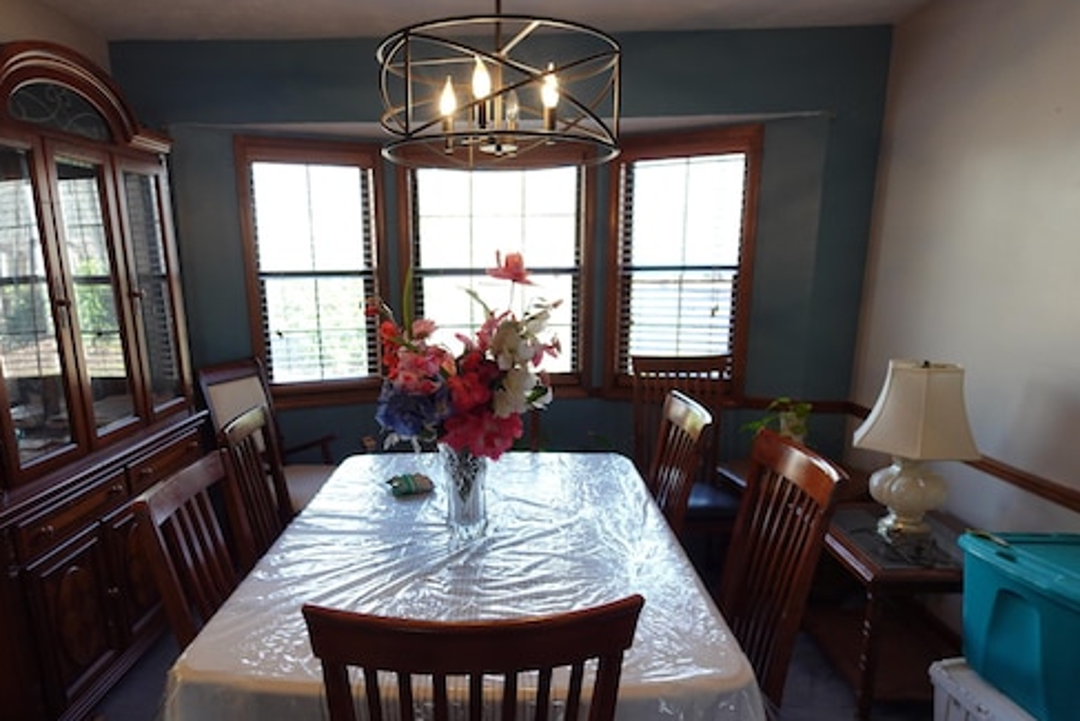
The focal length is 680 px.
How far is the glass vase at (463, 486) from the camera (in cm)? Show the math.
Opposite edges: (445, 443), (457, 540)
Actual size ~ 25.1 cm
Apparent size = sqrt((457 - 445)**2 + (540 - 443)**2) = 98 px
Depth = focal length * actual size / apparent size = 680 * 25.1 / 98 = 174.2 cm
